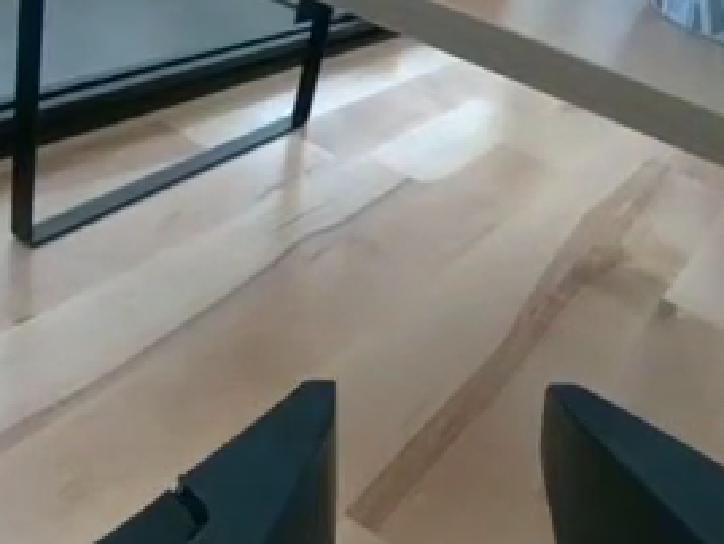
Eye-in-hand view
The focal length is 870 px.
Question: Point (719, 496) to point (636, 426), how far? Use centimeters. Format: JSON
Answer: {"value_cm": 1.8}

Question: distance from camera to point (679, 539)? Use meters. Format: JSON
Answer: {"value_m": 0.069}

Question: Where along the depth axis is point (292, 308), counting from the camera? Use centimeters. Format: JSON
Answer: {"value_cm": 36.2}

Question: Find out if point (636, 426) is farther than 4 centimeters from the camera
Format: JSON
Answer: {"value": true}

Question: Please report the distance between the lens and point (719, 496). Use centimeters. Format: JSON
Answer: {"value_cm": 7.3}

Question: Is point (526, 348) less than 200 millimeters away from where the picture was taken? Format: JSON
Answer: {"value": false}

